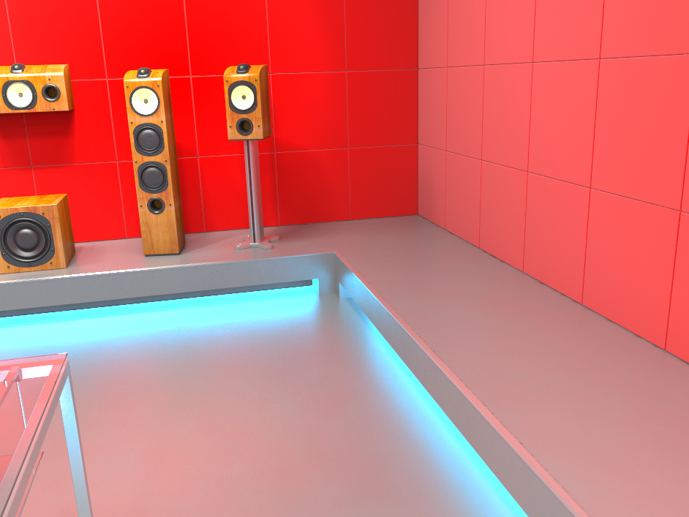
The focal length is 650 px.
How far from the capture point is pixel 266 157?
427 cm

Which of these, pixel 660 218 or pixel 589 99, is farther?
pixel 589 99

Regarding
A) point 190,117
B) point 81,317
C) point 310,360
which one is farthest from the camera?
point 190,117

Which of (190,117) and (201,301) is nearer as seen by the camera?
(201,301)

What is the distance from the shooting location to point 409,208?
461 centimetres

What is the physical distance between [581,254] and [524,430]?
1155 millimetres

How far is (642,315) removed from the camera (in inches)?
94.4

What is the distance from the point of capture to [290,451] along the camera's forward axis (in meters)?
2.20

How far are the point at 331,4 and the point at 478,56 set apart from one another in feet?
3.80

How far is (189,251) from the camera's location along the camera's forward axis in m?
3.82

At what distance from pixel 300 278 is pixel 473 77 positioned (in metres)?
1.47

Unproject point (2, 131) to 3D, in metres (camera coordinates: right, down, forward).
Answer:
(-2.05, -0.76, 3.85)

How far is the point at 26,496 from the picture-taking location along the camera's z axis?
3.97 ft

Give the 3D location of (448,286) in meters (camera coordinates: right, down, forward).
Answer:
(0.49, 0.13, 3.06)

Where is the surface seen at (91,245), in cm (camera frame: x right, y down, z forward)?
(-159, -8, 405)

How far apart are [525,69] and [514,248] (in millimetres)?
872

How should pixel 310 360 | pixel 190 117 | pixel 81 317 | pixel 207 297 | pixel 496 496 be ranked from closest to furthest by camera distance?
pixel 496 496
pixel 310 360
pixel 81 317
pixel 207 297
pixel 190 117

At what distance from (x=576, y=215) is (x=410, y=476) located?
135 cm

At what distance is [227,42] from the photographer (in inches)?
159

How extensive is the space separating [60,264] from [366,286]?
173cm

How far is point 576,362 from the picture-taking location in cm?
223

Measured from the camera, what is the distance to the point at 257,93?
3596 mm

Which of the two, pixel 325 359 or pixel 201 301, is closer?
pixel 325 359
